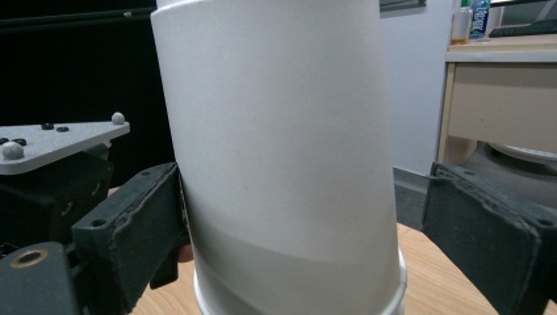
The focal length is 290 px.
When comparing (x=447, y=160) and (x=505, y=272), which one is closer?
(x=505, y=272)

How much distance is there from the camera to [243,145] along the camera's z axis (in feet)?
0.21

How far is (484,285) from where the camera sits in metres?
0.07

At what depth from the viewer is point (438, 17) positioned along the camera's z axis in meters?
1.22

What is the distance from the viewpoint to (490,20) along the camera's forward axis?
1453 mm

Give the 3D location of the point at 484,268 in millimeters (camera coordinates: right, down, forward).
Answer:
(52, 28, 71)

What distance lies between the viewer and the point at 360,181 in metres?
0.07

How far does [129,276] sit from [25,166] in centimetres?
8.6

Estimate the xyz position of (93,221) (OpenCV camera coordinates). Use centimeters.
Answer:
(-3.9, 1.4, 6.0)

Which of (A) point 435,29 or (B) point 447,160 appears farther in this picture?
(B) point 447,160

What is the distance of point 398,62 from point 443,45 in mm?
211

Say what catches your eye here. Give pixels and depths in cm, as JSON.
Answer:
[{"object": "top cup", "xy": [283, 143], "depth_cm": 6.2}]

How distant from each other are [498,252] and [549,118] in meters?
1.44

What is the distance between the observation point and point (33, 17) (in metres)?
0.88

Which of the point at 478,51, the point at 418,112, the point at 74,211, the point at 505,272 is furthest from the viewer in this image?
the point at 418,112

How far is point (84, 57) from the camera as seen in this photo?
0.98m

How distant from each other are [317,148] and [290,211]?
16mm

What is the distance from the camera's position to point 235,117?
6.2cm
